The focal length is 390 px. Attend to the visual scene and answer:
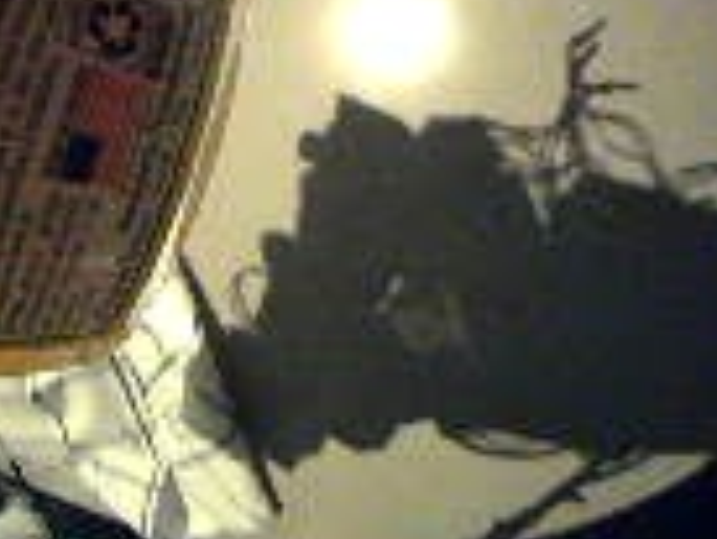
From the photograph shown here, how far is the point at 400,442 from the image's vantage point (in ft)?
0.706

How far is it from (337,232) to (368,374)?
73 mm

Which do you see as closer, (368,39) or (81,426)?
(368,39)

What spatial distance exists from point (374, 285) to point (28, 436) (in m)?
0.242

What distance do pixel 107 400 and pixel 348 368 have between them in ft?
0.496

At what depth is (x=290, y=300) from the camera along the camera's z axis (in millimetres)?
207

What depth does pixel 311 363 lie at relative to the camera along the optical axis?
214mm

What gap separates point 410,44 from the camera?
6.27 inches

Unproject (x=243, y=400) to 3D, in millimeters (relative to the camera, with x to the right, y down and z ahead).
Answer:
(-62, 79, 231)

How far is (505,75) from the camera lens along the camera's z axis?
15.6 cm

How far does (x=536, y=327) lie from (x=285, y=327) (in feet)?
0.395

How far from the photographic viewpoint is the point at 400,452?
0.713ft

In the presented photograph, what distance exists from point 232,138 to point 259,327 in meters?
0.103

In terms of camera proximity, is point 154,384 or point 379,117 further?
point 154,384

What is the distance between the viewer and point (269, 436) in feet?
0.771

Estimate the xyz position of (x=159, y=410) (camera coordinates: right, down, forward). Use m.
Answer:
(-0.114, 0.096, 0.231)

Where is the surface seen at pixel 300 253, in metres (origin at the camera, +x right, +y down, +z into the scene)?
(-0.028, -0.007, 0.199)

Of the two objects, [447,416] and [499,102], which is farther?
[447,416]

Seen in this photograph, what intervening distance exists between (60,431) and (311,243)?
0.206 meters

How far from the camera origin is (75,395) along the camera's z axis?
20.9cm

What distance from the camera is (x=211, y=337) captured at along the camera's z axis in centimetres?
22.6
